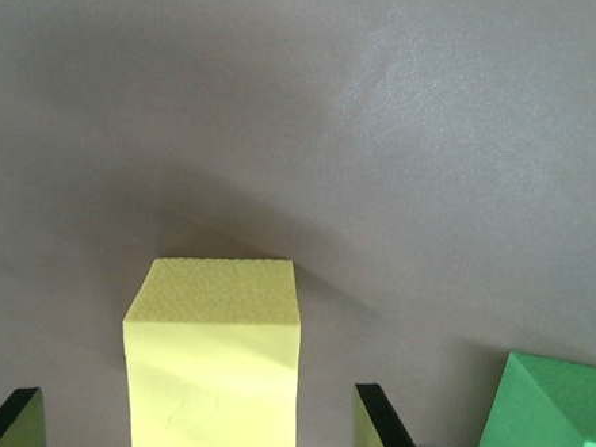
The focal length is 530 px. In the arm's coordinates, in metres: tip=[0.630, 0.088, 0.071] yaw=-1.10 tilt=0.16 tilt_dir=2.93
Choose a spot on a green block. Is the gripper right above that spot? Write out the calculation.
Green block: at (583, 426)
Spot straight below the gripper: (206, 365)
Gap right in the image ≈ 0.136 m
Gap up in the image ≈ -0.029 m
Image right, in the arm's axes = (cos(yaw), sin(yaw)) = (cos(-1.10), sin(-1.10)) = (0.454, -0.891)
Image up, in the arm's axes = (-sin(yaw), cos(yaw)) = (0.891, 0.454)
Move = gap right × image right + gap up × image up = 0.136 × (0.454, -0.891) + (-0.029) × (0.891, 0.454) = (0.036, -0.134) m
Target = tip + move = (0.630, 0.088) + (0.036, -0.134) = (0.666, -0.046) m
Distance to move = √(0.036² + (-0.134)²) = 0.139 m
Lined up (within 0.02 m)? 0.139 ≥ 0.02, so no
